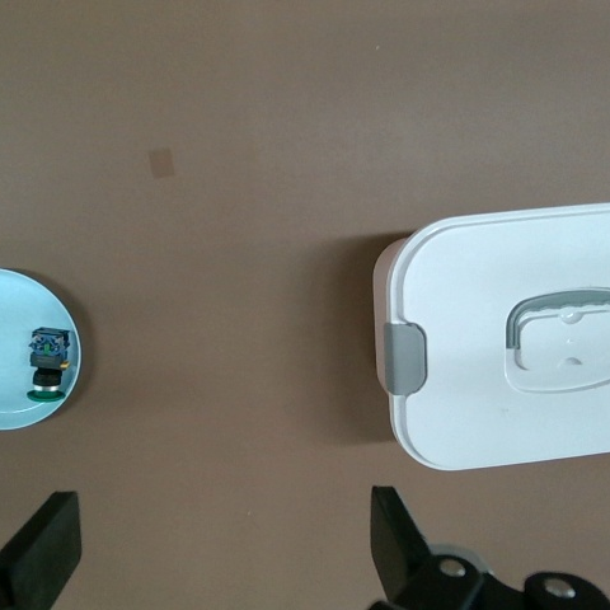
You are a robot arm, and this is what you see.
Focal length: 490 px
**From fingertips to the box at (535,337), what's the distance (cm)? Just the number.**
37.3

